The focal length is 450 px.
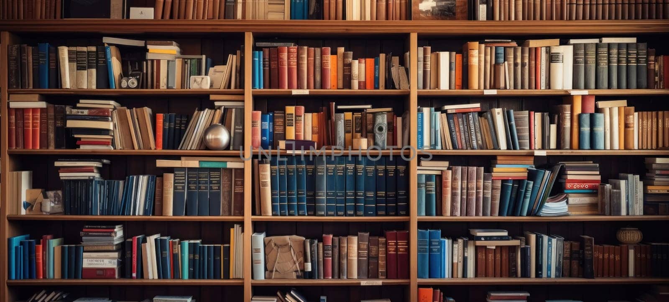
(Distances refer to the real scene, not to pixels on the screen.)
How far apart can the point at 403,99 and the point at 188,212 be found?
1585mm

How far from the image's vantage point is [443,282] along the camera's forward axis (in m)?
2.79

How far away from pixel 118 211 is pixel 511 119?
2532 millimetres

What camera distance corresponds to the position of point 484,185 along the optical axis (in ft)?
9.29

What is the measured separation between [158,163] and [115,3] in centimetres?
104

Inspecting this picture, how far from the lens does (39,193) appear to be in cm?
288

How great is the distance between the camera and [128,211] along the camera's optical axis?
9.29 feet

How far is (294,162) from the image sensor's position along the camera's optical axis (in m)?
2.83

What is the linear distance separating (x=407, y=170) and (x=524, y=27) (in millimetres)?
1129

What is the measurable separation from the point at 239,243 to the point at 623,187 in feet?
7.97

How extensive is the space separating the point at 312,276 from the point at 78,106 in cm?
181

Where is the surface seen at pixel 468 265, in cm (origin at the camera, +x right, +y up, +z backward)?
(84, -72, -284)

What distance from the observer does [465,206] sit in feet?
9.27

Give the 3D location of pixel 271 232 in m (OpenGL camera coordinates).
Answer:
(-0.43, -0.56, -3.07)

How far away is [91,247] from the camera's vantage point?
2.81 meters

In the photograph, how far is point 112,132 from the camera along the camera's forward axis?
282 cm

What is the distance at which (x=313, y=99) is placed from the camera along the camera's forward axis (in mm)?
3080

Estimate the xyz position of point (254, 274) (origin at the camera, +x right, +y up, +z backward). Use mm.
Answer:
(-500, -765, -2795)
